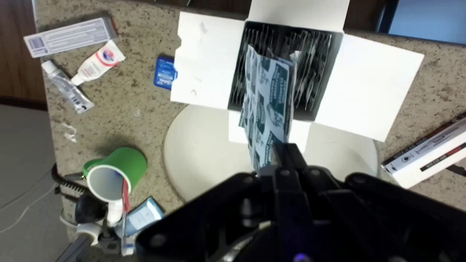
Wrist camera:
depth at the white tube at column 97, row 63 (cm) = 44.9
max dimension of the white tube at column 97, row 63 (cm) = 10.2
